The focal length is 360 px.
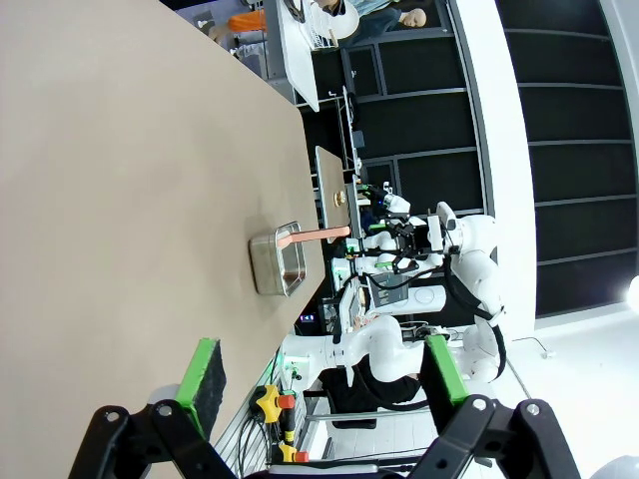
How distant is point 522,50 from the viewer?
3.249 m

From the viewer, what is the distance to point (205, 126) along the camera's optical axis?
0.504 meters

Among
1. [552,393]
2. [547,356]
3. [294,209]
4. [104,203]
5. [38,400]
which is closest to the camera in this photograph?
[38,400]

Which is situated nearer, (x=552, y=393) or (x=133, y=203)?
(x=133, y=203)

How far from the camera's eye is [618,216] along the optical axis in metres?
3.304

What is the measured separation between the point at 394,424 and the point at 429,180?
254.2 centimetres

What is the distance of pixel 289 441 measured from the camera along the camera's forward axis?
98.2 centimetres

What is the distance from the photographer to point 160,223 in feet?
1.235

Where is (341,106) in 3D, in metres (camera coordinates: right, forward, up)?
(0.245, 3.578, 1.448)

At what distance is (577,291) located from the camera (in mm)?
3571

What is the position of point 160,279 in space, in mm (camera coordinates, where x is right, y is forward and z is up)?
(-170, 365, -37)

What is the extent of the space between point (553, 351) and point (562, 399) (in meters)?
0.789

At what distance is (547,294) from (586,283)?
579mm

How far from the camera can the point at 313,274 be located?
3.511 ft

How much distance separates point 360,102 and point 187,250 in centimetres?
378.2

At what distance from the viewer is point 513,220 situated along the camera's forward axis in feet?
11.750

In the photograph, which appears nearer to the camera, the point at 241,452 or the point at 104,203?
the point at 104,203

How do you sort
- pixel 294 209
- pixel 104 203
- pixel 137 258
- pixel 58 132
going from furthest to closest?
pixel 294 209 > pixel 137 258 > pixel 104 203 > pixel 58 132

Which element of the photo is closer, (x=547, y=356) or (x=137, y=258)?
(x=137, y=258)

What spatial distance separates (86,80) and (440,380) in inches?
14.08

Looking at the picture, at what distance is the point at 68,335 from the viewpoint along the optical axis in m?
0.228

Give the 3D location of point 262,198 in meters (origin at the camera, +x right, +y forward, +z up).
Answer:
(-0.114, 0.725, 0.096)

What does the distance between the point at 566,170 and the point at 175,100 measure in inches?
168.20
